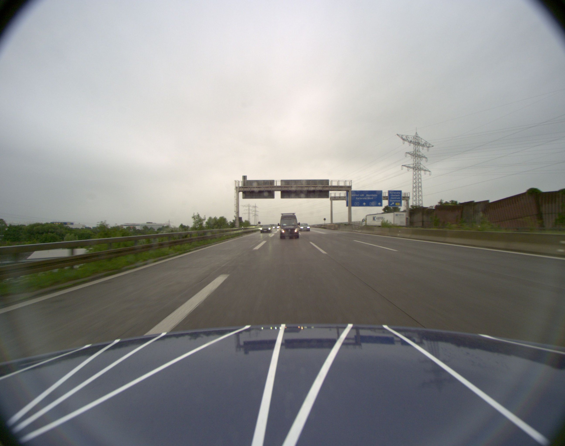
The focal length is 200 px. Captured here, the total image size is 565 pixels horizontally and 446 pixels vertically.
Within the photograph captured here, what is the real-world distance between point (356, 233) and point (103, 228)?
27333 mm

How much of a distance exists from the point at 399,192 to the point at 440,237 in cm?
4159

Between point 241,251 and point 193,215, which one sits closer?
point 241,251

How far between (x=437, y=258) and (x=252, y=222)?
51367 mm

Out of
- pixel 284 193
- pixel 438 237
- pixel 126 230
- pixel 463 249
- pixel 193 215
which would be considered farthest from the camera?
pixel 284 193

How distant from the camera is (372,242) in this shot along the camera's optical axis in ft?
48.5

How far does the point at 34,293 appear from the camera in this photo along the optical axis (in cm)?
504

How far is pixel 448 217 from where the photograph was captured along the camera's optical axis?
127ft

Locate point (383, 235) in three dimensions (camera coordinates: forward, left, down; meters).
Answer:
(20.63, -10.40, 1.04)

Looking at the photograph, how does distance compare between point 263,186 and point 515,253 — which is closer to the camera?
point 515,253

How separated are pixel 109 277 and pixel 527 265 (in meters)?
14.0

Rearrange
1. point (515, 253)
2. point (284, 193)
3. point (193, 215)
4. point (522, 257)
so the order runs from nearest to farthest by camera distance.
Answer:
point (522, 257) → point (515, 253) → point (193, 215) → point (284, 193)

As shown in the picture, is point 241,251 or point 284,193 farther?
point 284,193

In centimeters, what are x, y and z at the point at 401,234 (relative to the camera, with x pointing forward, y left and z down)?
(1773, -1054, 84)

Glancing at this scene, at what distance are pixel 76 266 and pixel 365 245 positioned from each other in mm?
13520

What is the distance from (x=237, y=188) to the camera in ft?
115

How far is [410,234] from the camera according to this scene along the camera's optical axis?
1643 cm

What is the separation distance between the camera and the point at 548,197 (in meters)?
23.9

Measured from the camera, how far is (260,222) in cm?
5703

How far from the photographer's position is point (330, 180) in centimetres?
3571

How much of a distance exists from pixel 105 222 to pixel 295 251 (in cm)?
1848

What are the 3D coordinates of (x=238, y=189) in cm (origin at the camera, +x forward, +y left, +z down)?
(3575, 813, -642)

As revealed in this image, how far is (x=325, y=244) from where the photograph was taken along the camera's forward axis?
14.4 metres
